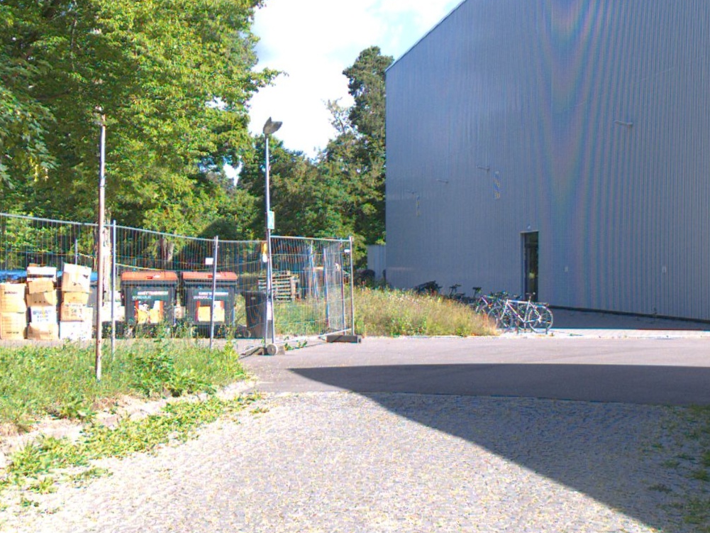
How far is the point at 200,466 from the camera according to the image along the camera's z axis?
8.87 metres

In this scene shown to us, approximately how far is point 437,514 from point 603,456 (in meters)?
3.14

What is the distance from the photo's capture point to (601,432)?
11.0 m

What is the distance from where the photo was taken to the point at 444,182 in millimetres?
61506

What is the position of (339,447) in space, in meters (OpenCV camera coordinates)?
(-0.13, 1.49, 9.90)

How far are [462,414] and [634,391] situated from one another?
11.5ft

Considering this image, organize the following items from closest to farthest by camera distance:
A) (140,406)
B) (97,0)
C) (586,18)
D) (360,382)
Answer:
1. (140,406)
2. (360,382)
3. (97,0)
4. (586,18)

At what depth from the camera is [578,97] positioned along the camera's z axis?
140 feet

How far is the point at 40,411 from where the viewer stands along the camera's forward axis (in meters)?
10.6

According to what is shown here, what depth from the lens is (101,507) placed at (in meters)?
7.22

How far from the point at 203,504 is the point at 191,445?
255 cm

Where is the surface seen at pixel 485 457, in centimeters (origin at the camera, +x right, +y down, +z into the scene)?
(106, 148, 940)

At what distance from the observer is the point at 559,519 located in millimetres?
7174

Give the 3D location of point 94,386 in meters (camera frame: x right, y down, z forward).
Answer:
(-2.76, 1.21, 12.00)

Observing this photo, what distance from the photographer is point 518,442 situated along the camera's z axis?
1025 centimetres

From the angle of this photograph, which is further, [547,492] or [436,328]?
[436,328]

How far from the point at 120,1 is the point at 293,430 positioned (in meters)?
11.0

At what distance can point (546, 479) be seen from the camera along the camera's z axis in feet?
27.9

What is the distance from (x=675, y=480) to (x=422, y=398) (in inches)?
197

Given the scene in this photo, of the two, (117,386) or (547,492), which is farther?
(117,386)

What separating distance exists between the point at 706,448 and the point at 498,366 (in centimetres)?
753

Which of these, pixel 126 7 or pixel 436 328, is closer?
pixel 126 7

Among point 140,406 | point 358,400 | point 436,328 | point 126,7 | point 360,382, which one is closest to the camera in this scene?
point 140,406
